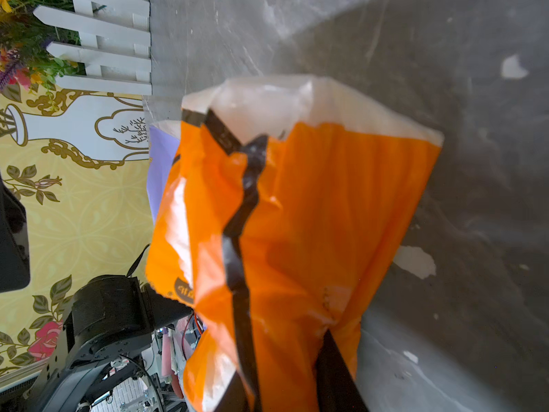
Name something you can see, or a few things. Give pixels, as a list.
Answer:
- orange pack (308, 232)

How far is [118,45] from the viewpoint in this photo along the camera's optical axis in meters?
0.353

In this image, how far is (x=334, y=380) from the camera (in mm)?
65

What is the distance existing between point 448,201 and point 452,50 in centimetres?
4.8

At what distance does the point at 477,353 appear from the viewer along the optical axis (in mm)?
81

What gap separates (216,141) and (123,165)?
0.586m

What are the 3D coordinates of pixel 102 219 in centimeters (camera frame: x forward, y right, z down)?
(55.6, -39.3, 2.9)

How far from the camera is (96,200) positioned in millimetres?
539

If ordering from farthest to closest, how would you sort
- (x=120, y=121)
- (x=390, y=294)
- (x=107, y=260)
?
(x=107, y=260) > (x=120, y=121) > (x=390, y=294)

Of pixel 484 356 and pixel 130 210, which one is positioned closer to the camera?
pixel 484 356

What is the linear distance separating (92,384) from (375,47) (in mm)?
432

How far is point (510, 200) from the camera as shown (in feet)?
0.222

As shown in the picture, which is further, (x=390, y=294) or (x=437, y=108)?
(x=390, y=294)

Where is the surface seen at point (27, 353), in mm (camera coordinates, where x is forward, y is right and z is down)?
(543, -543, 303)

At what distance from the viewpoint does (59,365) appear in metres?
0.285

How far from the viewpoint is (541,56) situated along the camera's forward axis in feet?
0.192

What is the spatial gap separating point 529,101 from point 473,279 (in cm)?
5.5

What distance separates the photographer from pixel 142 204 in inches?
23.43
